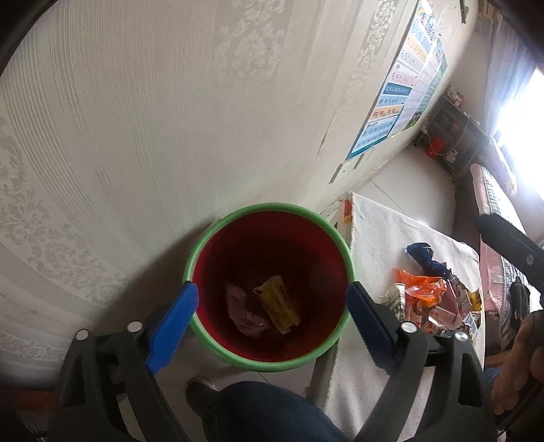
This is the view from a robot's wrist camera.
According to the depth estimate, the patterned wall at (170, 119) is 6 inches from the camera.
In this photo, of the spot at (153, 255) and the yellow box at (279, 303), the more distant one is the yellow box at (279, 303).
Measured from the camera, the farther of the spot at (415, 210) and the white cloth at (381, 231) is the spot at (415, 210).
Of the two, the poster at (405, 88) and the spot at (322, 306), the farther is the poster at (405, 88).
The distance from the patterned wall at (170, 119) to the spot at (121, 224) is 5 inches.
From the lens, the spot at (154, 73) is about 4 inches away.
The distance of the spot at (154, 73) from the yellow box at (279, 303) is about 18 inches.
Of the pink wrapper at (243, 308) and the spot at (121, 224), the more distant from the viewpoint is the pink wrapper at (243, 308).
